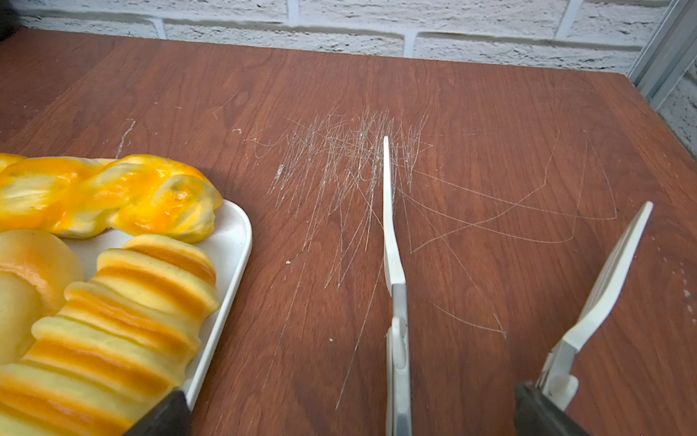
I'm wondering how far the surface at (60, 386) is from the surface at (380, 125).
9.7 inches
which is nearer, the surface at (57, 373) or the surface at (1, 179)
the surface at (57, 373)
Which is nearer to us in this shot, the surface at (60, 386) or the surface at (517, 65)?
the surface at (60, 386)
